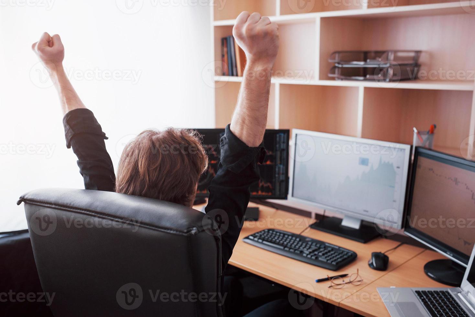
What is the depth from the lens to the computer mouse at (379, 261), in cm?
165.3
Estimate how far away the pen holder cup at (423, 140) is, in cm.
182.3
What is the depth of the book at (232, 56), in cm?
247.9
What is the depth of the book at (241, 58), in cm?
245.7
